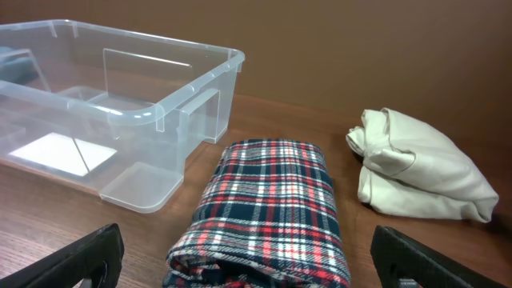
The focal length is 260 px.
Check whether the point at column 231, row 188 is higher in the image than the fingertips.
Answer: yes
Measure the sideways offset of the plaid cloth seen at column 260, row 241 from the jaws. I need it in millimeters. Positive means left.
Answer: -5
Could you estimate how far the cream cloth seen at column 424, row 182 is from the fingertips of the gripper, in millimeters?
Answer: 301
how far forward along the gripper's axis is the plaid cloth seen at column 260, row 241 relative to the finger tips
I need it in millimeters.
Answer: 87
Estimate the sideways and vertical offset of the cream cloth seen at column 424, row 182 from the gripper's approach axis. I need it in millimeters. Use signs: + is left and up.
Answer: [-206, -102]
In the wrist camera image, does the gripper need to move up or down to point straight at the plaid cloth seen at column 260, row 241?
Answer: down
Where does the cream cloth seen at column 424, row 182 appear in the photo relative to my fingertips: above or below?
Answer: above
